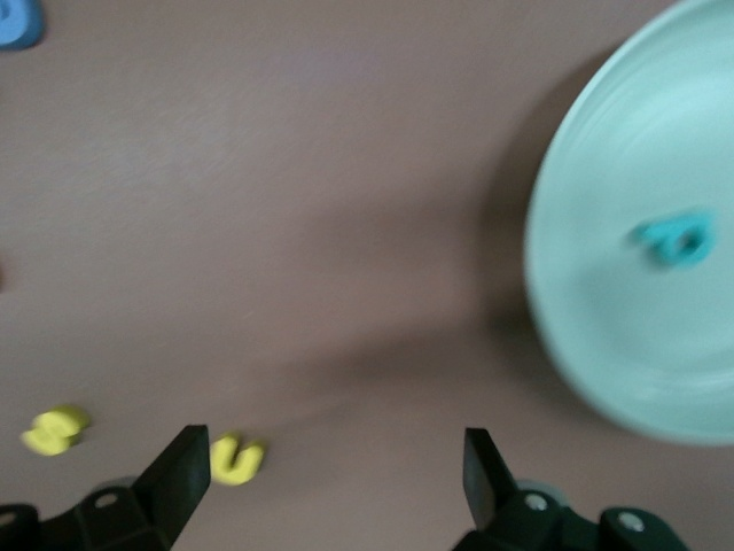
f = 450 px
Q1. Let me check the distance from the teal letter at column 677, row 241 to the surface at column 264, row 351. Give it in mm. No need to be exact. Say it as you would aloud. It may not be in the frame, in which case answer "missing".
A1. Two hundred five millimetres.

